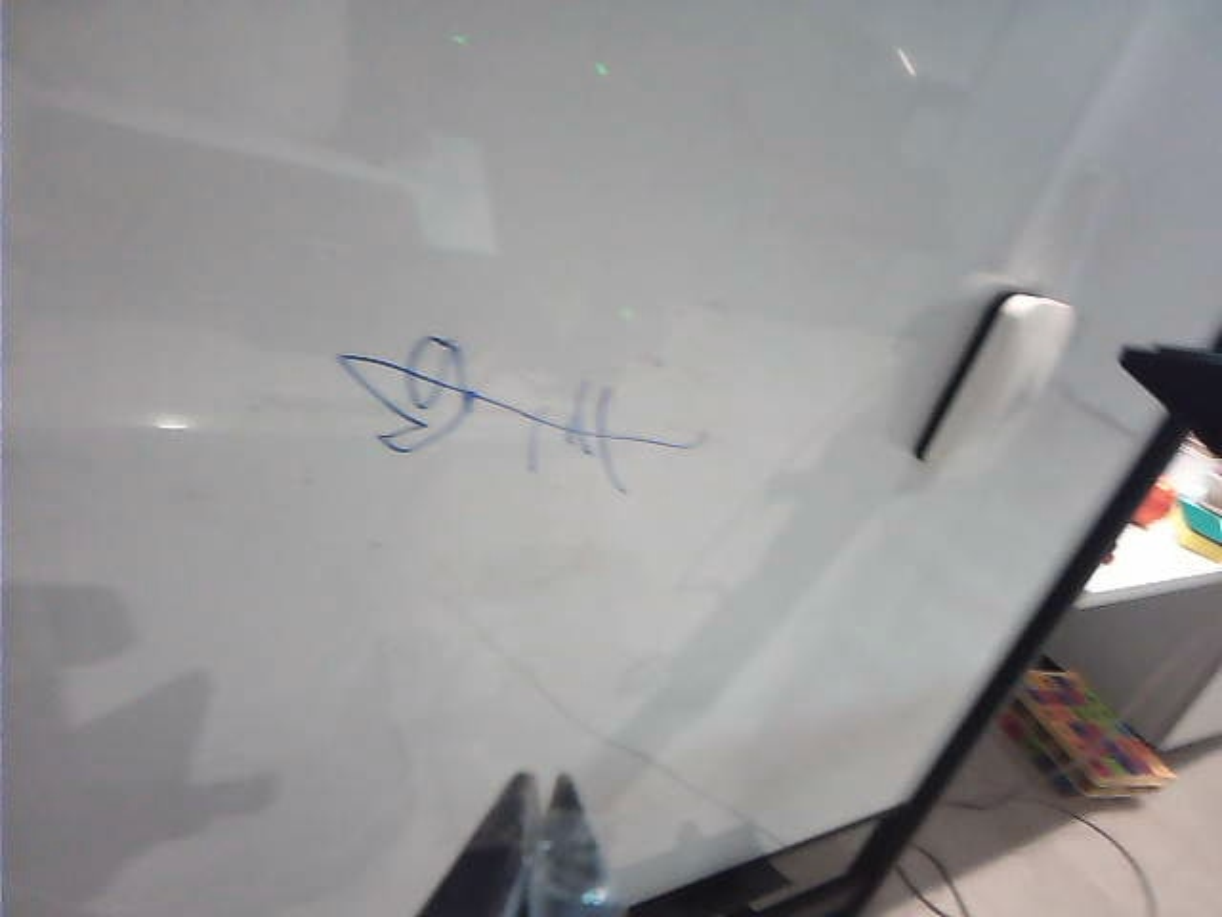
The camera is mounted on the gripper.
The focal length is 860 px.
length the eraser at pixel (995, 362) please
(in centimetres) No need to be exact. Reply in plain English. Estimated 12cm.
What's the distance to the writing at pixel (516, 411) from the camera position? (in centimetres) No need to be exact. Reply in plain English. The writing at pixel (516, 411) sits about 39cm away.
